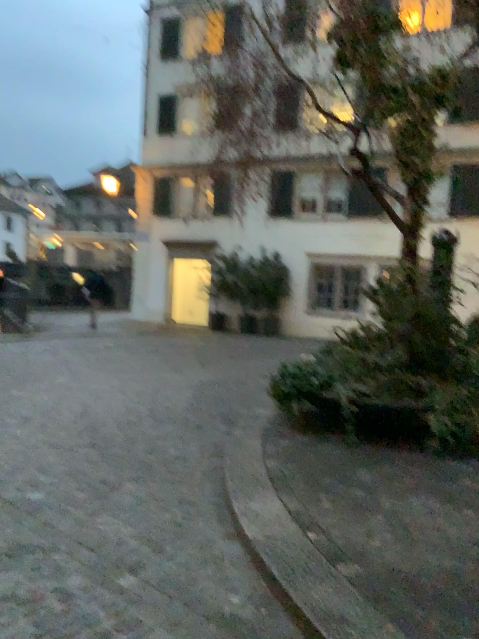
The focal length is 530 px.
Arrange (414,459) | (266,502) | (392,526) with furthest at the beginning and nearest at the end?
(414,459)
(266,502)
(392,526)

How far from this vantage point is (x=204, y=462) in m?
4.04

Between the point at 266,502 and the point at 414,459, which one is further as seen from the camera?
the point at 414,459

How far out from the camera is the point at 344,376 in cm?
476

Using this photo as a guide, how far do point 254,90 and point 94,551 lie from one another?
140 inches

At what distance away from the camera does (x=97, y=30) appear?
4402mm

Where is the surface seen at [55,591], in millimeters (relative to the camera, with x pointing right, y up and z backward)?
(-784, -1191, -2260)

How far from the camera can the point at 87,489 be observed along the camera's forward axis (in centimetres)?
347

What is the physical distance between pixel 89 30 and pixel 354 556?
4351 mm

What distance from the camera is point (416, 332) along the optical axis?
15.9ft

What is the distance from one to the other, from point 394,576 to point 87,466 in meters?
2.35

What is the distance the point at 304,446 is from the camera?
4.27 meters

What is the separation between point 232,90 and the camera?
13.9ft

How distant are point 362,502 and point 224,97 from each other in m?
3.14

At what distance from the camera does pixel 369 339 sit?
497cm

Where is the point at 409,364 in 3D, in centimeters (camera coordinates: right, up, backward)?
(155, -47, -482)

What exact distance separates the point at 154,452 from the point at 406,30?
3.40m

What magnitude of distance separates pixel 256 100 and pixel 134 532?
3360 millimetres

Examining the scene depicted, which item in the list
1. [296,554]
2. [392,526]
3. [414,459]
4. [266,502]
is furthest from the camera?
[414,459]

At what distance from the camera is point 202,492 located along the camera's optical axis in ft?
11.4

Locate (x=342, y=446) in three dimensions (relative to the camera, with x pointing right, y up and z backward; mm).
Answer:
(849, -1103, -4348)

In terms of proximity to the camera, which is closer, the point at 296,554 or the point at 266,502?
the point at 296,554
